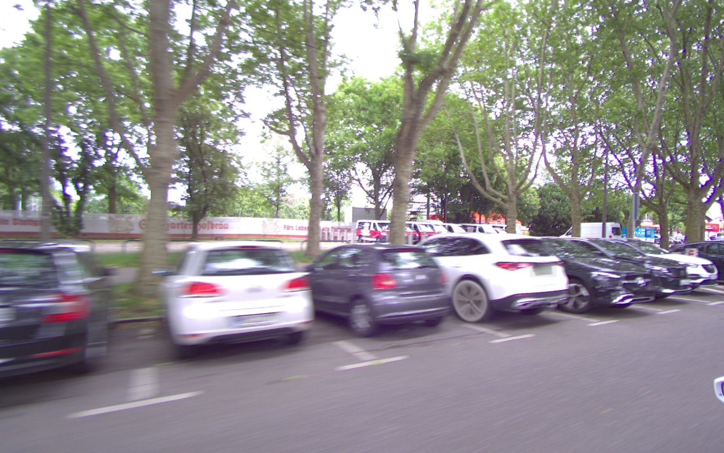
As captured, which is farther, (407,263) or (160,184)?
(160,184)

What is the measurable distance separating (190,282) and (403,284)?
9.74 feet

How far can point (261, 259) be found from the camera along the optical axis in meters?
5.04

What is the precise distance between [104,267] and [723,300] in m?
13.4

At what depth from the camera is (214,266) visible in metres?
4.59

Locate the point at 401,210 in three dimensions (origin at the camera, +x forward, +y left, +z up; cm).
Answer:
(1208, -126, 49)

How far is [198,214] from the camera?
35.1 m

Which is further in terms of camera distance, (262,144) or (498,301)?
(262,144)

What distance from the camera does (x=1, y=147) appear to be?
31.2 meters

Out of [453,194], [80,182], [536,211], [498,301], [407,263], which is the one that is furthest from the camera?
[536,211]

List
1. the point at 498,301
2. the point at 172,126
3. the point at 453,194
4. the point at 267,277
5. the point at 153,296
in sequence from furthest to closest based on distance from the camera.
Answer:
the point at 453,194
the point at 172,126
the point at 153,296
the point at 498,301
the point at 267,277

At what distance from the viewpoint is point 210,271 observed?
4.53m

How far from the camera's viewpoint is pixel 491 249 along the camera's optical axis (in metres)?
6.85

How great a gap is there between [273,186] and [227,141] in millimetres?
18117

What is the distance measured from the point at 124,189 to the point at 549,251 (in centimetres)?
4653

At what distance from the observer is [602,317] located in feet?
23.2

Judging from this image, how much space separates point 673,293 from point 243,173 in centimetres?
4503

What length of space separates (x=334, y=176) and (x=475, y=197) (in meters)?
19.2

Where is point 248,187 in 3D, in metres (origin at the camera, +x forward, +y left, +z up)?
(46.32, 13.79, 4.55)

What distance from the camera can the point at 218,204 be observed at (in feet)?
119

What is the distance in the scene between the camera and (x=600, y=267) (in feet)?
25.0

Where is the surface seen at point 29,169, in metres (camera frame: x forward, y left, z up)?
(28.05, 24.36, 3.99)

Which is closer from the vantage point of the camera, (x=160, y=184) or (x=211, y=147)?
(x=160, y=184)
